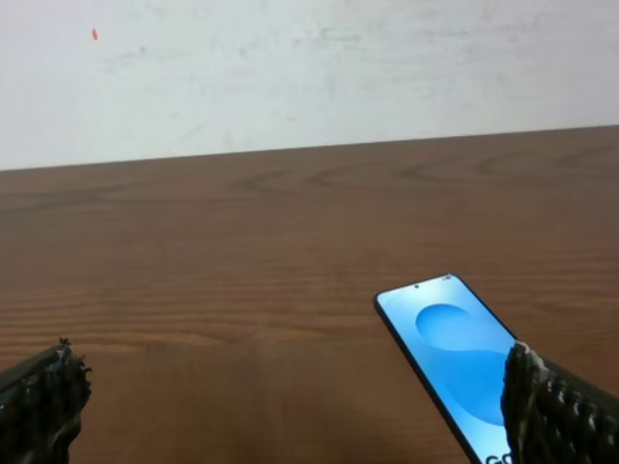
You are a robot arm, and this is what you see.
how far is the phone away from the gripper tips 0.240 metres
